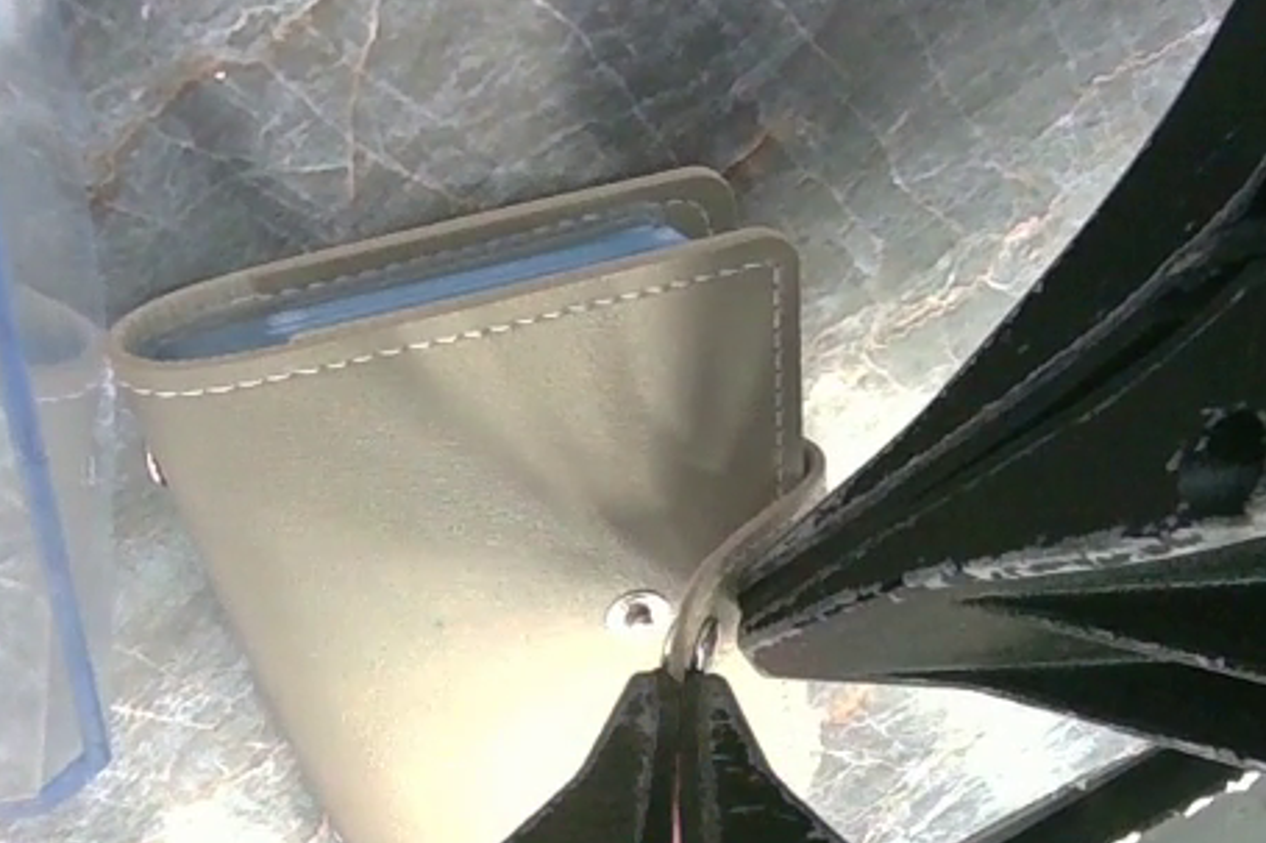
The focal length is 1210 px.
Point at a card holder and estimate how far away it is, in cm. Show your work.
Pixel: (466, 468)
Edges: (231, 627), (796, 364)
Size in the image = √((796 − 231)² + (627 − 364)²) = 623 px
Real size ≈ 7.6 cm
Distance = focal length × real size ÷ size in the image = 1210 × 7.6 ÷ 623 = 14.8 cm
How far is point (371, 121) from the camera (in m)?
0.134
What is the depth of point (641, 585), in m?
0.155
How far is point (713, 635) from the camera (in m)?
0.151
